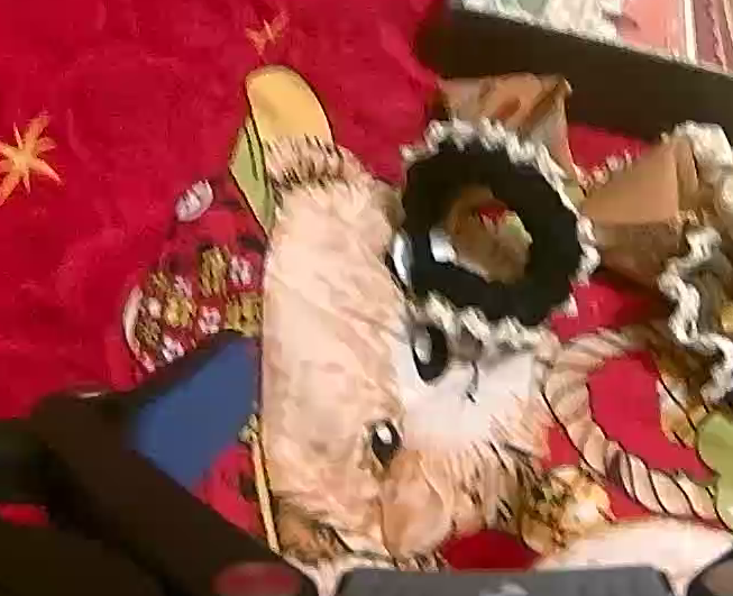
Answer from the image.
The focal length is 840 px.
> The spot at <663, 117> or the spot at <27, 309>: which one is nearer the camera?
The spot at <27, 309>.
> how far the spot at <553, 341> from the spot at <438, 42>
0.123 metres.
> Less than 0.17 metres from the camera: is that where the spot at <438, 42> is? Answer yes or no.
No.
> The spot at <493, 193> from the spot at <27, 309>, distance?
0.150 metres.
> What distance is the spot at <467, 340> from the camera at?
0.253 metres.
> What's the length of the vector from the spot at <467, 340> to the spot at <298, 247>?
0.062 metres.
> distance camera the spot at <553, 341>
0.253 metres.
